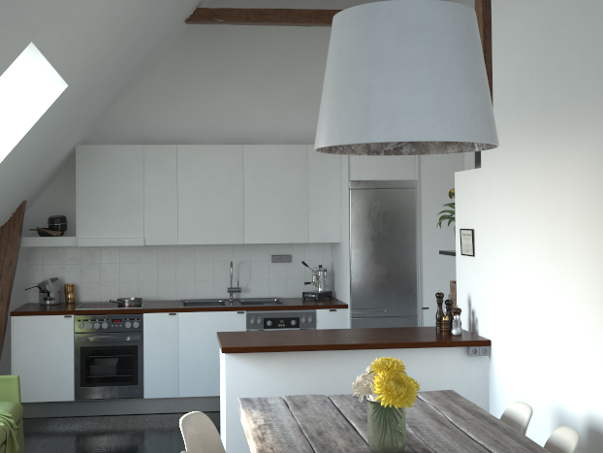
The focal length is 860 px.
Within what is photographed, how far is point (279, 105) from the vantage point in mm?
8328

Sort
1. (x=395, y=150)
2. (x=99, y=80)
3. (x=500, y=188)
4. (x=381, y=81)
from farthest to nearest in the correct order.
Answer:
(x=99, y=80)
(x=500, y=188)
(x=395, y=150)
(x=381, y=81)

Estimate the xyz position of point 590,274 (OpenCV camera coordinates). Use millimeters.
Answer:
(1364, 222, 4110)

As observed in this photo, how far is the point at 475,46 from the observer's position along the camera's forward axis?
3.11 metres

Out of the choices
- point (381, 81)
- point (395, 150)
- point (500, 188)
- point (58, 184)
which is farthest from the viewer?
point (58, 184)

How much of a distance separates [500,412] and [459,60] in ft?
9.57

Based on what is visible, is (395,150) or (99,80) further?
(99,80)

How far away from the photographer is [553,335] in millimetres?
4540

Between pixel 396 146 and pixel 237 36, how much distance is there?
16.3ft

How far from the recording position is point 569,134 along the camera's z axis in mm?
4296

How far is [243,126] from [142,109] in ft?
3.21

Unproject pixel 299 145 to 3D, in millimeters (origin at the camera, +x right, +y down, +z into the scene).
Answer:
(-23, -741, 7887)

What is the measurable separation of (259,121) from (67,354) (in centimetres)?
281

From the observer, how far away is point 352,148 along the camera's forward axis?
357cm

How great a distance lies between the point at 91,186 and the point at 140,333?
1.38 metres

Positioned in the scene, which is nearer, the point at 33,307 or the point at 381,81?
the point at 381,81

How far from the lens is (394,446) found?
3.27m

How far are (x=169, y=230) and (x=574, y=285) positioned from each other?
429 cm

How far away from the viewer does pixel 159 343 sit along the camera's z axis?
7444 millimetres

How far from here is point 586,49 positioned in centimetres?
410

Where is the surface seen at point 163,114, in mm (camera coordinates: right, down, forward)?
(-1324, -1069, 8169)

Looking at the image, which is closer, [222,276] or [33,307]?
[33,307]

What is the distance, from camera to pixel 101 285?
8.10 metres
